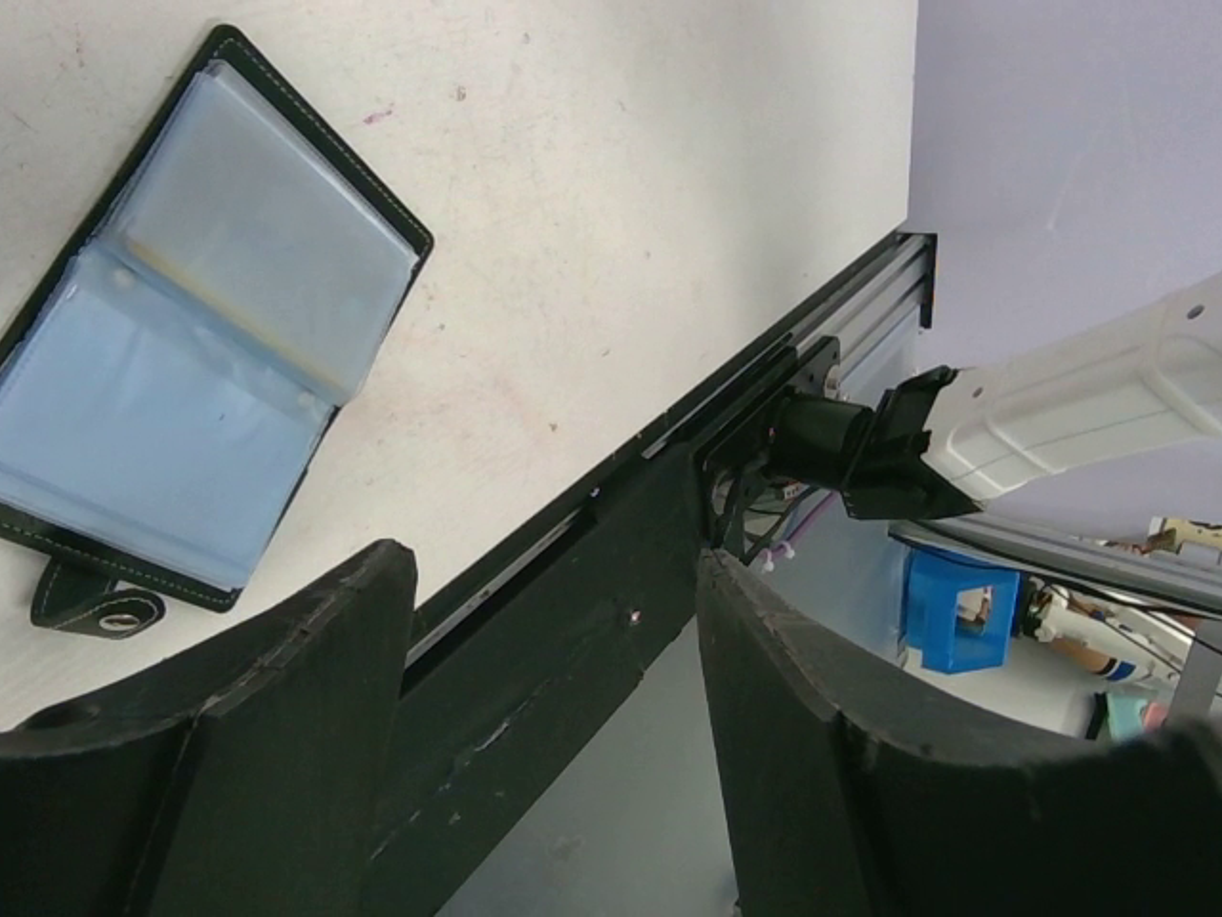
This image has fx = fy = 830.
If you faced the camera, which of your ears, left or right, would be nearer to the card holder at (121, 449)? Answer in JSON.

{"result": "right"}

Would the card holder at (121, 449) be left of centre in a horizontally flipped copy of this image? Answer in JSON.

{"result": "no"}

